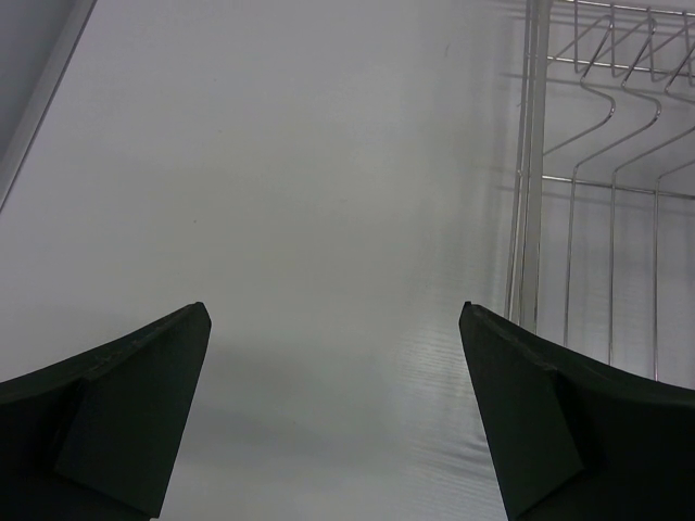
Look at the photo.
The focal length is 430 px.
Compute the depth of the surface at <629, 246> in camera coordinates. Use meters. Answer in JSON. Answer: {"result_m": 0.326}
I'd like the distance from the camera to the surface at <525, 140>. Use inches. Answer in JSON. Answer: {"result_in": 13.9}
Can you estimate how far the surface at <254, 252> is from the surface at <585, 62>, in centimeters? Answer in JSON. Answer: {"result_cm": 33.0}
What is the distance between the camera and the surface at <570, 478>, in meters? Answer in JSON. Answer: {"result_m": 0.076}
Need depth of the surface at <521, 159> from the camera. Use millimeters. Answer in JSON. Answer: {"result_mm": 348}
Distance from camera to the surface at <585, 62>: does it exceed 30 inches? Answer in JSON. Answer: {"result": false}
